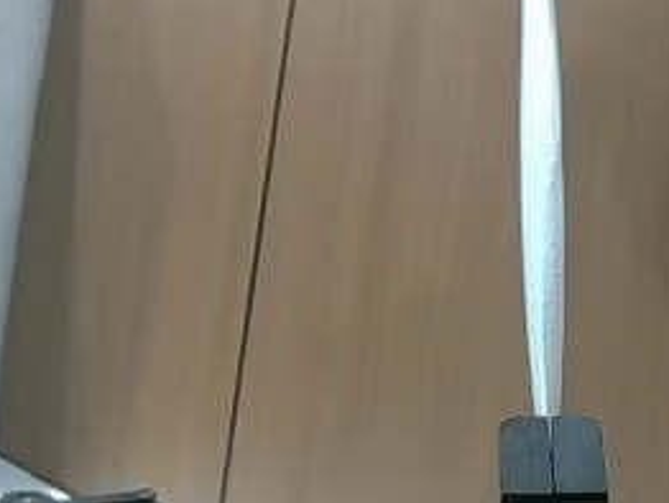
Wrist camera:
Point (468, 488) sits fifty-nine centimetres from the camera.
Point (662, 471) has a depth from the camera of forty-nine centimetres.
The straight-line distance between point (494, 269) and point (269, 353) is twenty-three centimetres.
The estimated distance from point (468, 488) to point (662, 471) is fourteen centimetres.
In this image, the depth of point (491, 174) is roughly fifty-nine centimetres.
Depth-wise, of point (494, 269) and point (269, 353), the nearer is point (494, 269).
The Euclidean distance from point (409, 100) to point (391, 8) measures seven centimetres.
